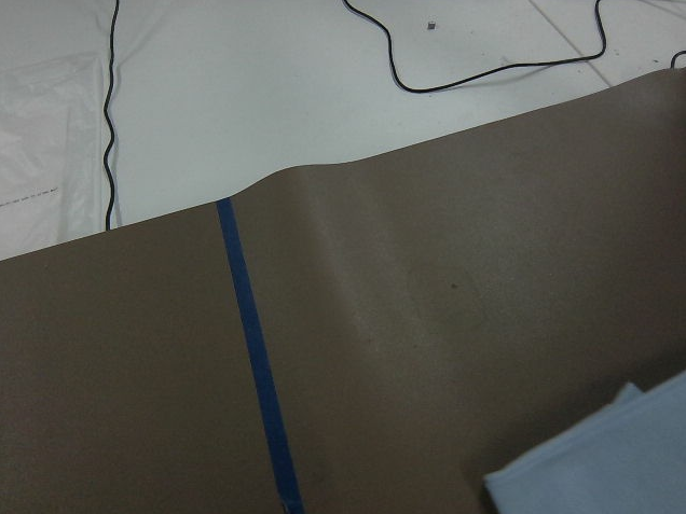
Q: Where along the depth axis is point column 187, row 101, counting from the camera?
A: 56.8 centimetres
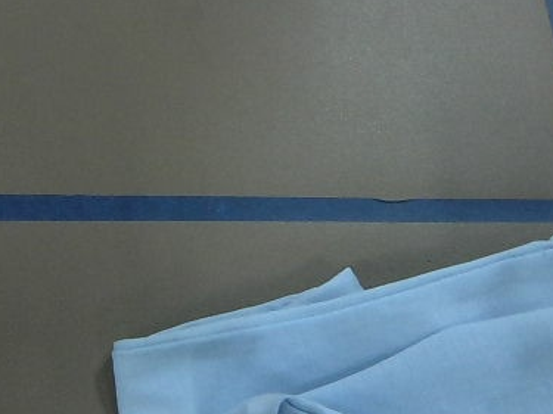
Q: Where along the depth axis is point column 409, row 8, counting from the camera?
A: 30.8 centimetres
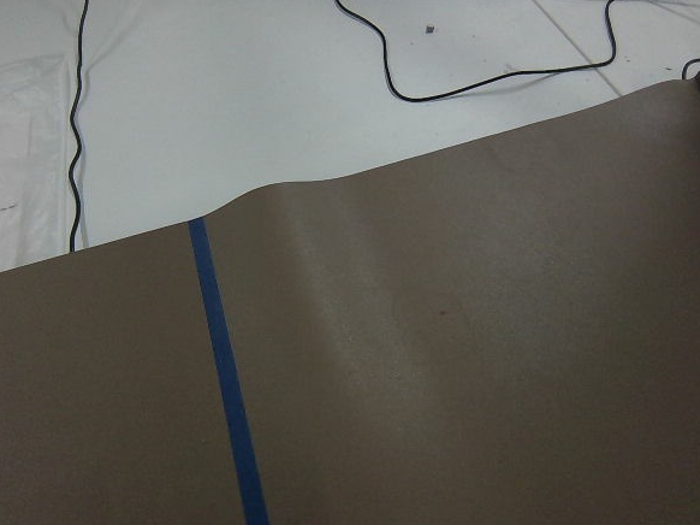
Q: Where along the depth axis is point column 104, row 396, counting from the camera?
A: 29.4 centimetres
